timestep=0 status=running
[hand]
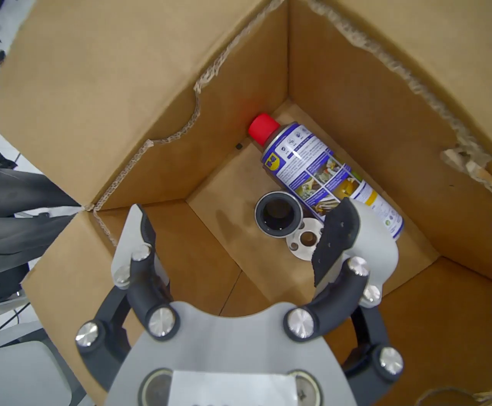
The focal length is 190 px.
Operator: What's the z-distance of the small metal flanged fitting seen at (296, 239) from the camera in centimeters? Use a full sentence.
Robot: The camera's distance to the small metal flanged fitting seen at (296, 239) comes out to 23.7 centimetres.
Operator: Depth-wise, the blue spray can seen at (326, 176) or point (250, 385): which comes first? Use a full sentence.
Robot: The blue spray can seen at (326, 176) and point (250, 385) differ in depth, and the closer of them is point (250, 385).
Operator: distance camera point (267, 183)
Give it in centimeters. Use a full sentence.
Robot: From the lens, point (267, 183) is about 26.4 centimetres away.
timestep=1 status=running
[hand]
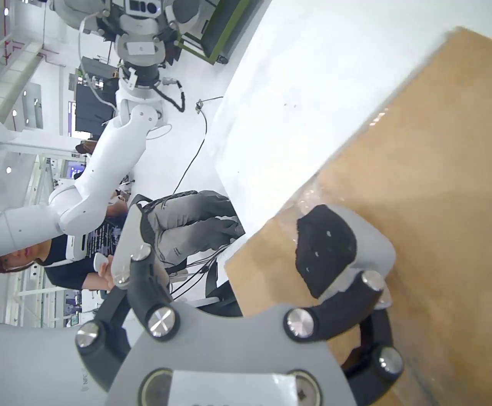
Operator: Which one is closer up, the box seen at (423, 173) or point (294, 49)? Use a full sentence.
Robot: Between the box seen at (423, 173) and point (294, 49), the lens is nearest to the box seen at (423, 173).
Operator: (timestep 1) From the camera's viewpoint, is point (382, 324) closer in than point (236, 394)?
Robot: no
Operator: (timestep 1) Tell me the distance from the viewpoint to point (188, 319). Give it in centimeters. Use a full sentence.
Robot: Point (188, 319) sits 5.7 centimetres from the camera.
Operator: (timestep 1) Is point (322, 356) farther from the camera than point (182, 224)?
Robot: no
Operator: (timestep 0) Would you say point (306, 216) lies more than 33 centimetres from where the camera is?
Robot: no
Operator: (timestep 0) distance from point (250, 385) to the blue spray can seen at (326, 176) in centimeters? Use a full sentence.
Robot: Taking depth into account, point (250, 385) and the blue spray can seen at (326, 176) are 17.8 centimetres apart.
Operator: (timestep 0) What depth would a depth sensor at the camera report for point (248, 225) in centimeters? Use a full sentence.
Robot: The range from the camera to point (248, 225) is 27.5 centimetres.
